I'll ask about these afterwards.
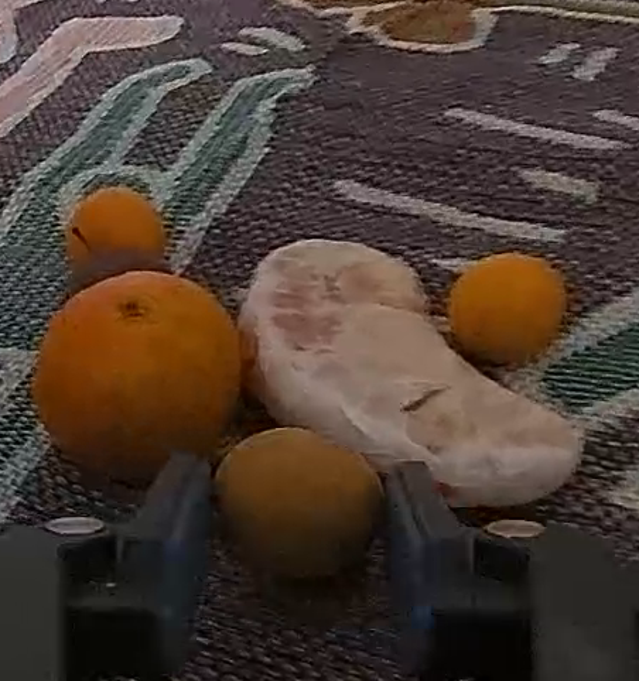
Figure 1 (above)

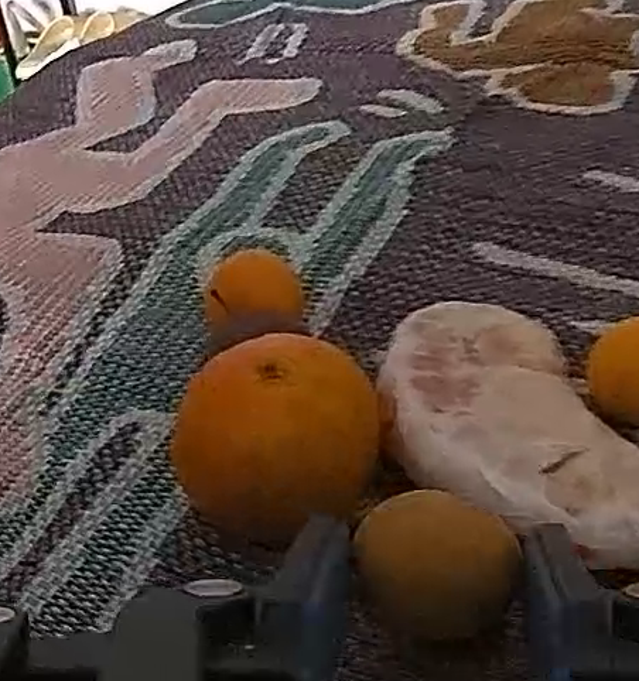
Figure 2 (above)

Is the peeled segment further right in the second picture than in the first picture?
yes

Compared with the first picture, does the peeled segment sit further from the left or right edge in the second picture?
left

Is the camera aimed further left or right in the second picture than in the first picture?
left

